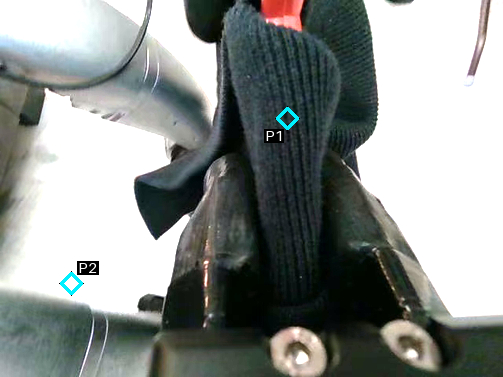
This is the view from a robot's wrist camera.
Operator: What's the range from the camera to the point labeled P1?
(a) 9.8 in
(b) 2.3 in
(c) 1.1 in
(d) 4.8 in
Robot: (b)
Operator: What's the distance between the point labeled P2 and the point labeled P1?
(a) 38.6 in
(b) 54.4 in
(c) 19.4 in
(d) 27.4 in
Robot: (a)
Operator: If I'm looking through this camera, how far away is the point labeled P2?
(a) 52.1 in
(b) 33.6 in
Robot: (b)
